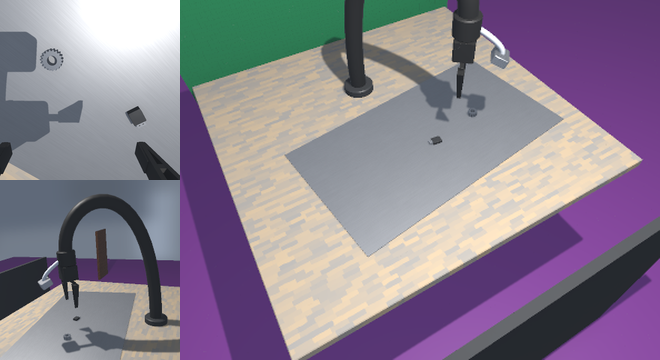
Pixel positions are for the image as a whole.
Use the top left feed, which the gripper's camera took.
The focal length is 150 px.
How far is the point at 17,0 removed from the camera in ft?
0.565

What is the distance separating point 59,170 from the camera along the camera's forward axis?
0.946ft

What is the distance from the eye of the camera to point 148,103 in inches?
9.56

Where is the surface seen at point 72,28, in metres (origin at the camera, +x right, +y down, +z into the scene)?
(-0.023, -0.078, 0.190)

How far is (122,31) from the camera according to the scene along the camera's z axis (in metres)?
0.197

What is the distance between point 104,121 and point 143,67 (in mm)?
103

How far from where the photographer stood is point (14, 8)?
175 mm

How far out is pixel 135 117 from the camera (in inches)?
9.49

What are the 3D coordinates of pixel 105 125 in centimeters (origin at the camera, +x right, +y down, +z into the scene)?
(2.6, 5.9, 25.4)

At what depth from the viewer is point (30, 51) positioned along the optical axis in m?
0.196

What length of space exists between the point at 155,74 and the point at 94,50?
0.094 m

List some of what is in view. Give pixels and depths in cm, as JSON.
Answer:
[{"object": "gear", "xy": [49, 64], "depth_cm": 19.6}, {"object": "plug", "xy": [136, 117], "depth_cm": 24.1}]

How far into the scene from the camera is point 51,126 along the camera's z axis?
0.247 meters

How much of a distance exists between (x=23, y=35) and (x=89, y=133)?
0.179 metres

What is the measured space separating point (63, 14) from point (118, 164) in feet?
0.889
